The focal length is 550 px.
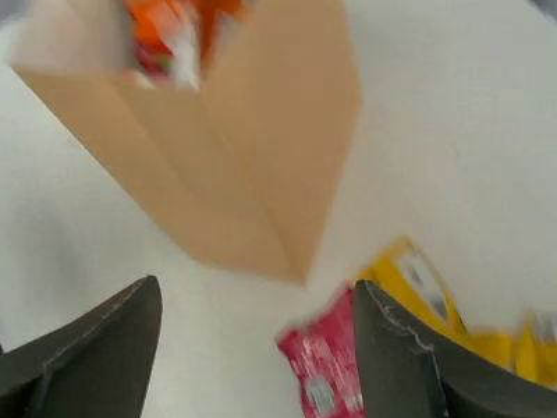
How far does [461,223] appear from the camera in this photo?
1.584 feet

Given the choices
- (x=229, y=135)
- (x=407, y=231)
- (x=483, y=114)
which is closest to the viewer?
(x=229, y=135)

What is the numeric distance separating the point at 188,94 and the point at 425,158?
12.75 inches

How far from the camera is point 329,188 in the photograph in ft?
1.61

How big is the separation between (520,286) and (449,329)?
80 mm

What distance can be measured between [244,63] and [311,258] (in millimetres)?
226

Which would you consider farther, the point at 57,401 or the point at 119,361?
the point at 119,361

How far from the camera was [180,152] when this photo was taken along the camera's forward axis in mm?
312

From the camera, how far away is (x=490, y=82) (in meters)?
0.55

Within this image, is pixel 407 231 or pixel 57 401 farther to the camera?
pixel 407 231

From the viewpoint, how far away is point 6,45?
2.429 feet

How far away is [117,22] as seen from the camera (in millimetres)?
364

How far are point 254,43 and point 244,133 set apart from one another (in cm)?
4.7

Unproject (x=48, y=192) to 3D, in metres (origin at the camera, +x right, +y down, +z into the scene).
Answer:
(-0.255, -0.018, 0.602)

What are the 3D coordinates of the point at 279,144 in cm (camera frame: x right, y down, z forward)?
(0.0, -4.1, 35.0)

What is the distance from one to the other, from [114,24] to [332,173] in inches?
8.65

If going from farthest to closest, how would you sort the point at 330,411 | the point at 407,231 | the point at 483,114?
1. the point at 483,114
2. the point at 407,231
3. the point at 330,411

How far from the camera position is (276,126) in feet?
1.11

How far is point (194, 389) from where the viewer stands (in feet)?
1.52

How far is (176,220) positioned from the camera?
41.5cm

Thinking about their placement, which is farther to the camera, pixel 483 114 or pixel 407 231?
pixel 483 114

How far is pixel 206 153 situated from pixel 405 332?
0.713ft

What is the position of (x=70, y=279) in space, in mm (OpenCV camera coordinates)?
(-209, 71, 544)
